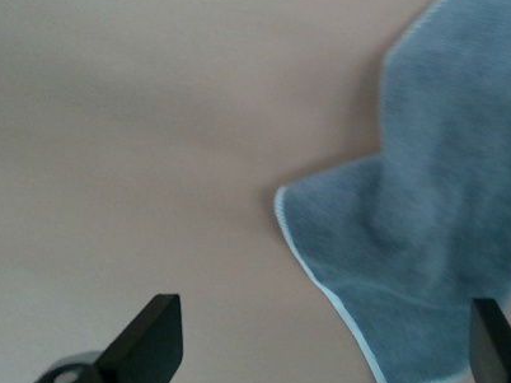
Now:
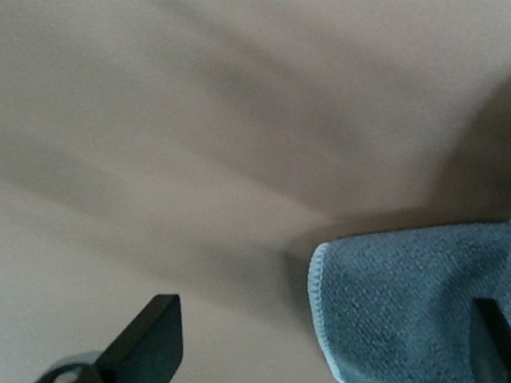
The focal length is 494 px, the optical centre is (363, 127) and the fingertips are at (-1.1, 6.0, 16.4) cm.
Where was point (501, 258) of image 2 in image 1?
[389, 172]
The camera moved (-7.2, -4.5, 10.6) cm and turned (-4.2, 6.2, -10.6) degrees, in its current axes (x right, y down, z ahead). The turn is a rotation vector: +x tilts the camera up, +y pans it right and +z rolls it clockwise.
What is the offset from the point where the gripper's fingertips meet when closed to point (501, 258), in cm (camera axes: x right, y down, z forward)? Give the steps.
Same point in image 1: (389, 172)
Lens distortion: small
Corrected for the turn = (389, 172) rotated by (4.2, -6.2, 10.6) degrees = (330, 135)
Disparity in x = 330 - 501 = -171 px
Pixels from centre = 330 - 363 = -33 px
Depth = (focal length * move right - pixels from centre * move ahead) / disparity = (494 * (-7.2) - (-33) * 10.6) / (-171) = (-3556.8 - (-349.8)) / (-171) = -3207 / (-171) = 18.8 cm
Right of the camera = (x - centre x) * depth / focal length = (501 - 363) * 18.8 / 494 = 5.3 cm
Down from the camera = (y - centre y) * depth / focal length = (258 - 127) * 18.8 / 494 = 5.0 cm
Offset = (right, down, depth) - fingertips = (5.3, 5.0, 18.8) - (-1.1, 6.0, 16.4) = (6.4, -1.0, 2.4) cm
If I closed now, would that point be between the fingertips? no
